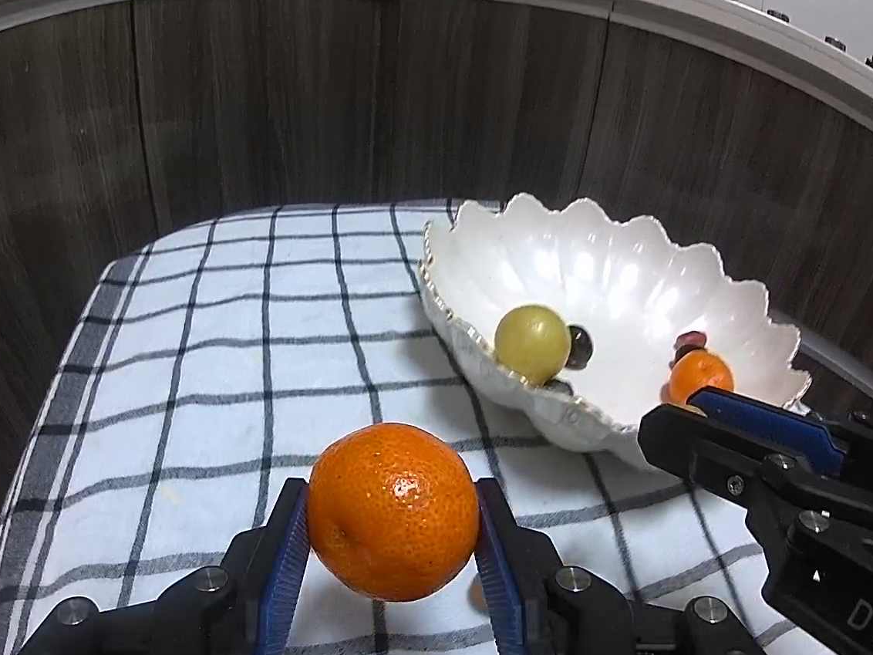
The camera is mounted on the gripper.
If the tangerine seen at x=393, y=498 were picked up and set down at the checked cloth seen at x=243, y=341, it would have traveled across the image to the left.
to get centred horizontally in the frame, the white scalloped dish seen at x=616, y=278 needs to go left.
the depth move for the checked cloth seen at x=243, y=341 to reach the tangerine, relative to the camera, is closer
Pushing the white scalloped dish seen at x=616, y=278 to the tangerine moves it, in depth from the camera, closer
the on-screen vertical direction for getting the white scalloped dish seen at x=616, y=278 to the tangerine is down
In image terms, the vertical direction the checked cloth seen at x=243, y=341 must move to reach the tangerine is down.
